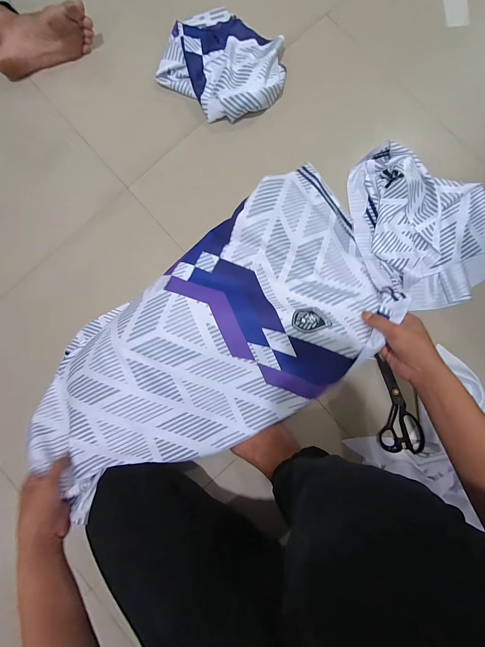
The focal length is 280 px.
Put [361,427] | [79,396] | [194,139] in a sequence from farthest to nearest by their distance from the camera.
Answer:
[194,139] > [361,427] > [79,396]

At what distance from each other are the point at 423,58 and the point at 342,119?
202 millimetres

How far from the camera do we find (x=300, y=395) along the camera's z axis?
52.9 centimetres

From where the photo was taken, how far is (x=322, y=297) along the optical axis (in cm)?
52.5

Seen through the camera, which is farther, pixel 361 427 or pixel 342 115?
pixel 342 115

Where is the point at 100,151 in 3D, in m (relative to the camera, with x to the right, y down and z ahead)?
(-0.342, -0.413, 0.666)

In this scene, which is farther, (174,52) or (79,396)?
(174,52)

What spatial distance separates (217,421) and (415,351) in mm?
358

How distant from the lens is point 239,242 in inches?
21.78

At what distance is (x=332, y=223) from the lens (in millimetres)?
574

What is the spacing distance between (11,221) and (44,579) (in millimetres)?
1197

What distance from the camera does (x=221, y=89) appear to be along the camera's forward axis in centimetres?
56.9

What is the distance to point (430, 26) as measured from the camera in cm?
60.6

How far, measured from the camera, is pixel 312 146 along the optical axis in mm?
648

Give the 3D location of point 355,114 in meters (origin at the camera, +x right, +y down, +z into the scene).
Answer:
(0.261, -0.487, 0.643)

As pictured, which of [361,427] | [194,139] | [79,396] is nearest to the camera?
[79,396]

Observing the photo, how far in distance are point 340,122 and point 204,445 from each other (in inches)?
30.29

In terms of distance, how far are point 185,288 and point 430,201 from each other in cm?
52.8

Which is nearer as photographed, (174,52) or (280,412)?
(280,412)

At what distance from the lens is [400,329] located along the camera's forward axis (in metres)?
0.443

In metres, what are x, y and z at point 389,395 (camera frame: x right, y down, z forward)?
(0.295, 0.146, 0.556)

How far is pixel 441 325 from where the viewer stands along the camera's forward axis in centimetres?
65.5

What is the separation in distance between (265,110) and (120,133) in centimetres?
36.0
